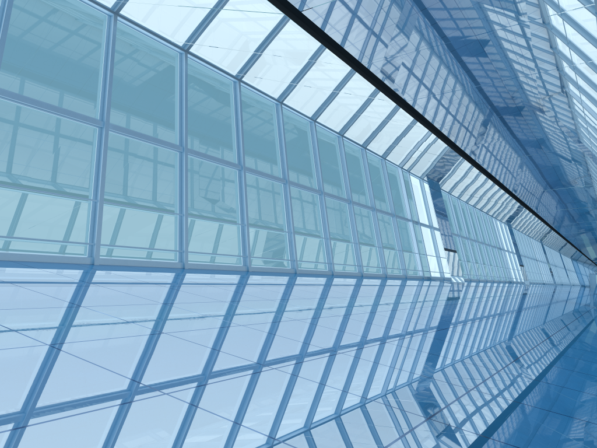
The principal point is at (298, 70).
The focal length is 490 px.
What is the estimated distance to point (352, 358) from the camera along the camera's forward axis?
12.5 feet

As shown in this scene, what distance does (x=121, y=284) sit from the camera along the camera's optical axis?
5884mm

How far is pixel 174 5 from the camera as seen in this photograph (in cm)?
780

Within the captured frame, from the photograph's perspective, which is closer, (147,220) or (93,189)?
(93,189)

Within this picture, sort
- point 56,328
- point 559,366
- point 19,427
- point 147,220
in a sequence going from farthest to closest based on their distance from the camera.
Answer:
1. point 147,220
2. point 559,366
3. point 56,328
4. point 19,427

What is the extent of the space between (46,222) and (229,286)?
53.7m

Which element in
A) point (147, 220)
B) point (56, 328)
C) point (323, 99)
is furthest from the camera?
point (147, 220)

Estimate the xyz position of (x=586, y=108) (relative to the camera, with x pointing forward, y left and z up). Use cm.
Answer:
(1008, -589, -78)

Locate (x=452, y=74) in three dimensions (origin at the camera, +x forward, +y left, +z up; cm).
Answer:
(837, -261, -8)

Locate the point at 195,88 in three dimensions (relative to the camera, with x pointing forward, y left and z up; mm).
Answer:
(52857, 11019, -2018)

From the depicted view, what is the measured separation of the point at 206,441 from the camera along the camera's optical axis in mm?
1957

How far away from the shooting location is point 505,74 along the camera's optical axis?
27.6 feet

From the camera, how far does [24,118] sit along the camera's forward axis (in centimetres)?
5675

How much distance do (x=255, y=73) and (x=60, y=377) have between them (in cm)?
890

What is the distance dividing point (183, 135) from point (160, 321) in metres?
6.47

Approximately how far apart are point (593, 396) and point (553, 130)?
339 inches

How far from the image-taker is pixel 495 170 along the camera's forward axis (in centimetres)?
1501

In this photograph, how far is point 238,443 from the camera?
6.51 ft

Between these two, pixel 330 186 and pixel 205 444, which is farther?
pixel 330 186

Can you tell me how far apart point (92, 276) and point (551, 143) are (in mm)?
10987

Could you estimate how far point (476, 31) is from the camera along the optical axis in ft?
23.0

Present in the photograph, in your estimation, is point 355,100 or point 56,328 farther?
point 355,100

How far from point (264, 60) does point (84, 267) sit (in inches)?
182
